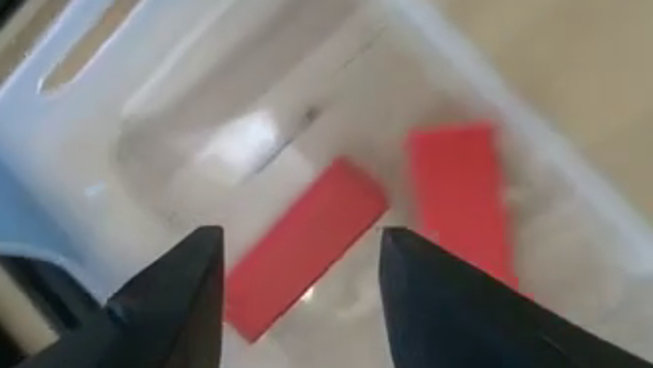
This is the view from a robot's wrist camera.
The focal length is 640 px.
The spot at (594,345) lies at roughly seventy-two millimetres from the camera.
The distance from the camera to the spot at (632,343) is two hundred forty-four millimetres.
The distance between the camera and the spot at (141,149) comes out to two hundred fifty-four millimetres.
The spot at (113,92) lies at roughly two hundred fifty millimetres from the camera.
The spot at (576,22) lies at roughly two hundred twenty-three millimetres from the camera.
The spot at (594,345) lies at a distance from the spot at (141,149) of about two hundred twelve millimetres.
